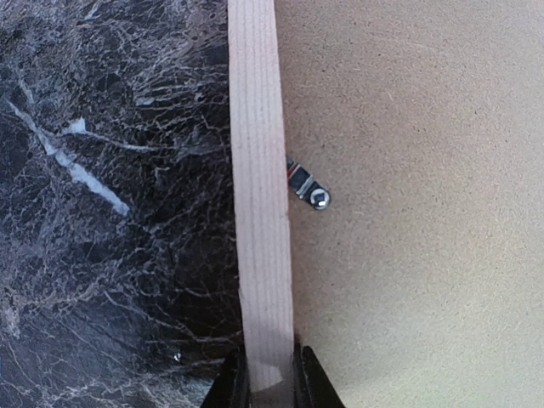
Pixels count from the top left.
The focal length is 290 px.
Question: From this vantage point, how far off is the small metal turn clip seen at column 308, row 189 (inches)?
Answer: About 3.8 in from the camera.

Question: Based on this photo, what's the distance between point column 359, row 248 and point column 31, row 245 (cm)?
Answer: About 13.3 cm apart.

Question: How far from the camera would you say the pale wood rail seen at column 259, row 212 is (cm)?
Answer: It's roughly 8.6 cm from the lens.

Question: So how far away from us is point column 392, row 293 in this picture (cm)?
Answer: Somewhere near 9.9 cm.

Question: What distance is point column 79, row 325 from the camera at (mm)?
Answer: 100 mm or so.

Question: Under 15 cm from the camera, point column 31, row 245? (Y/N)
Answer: Y

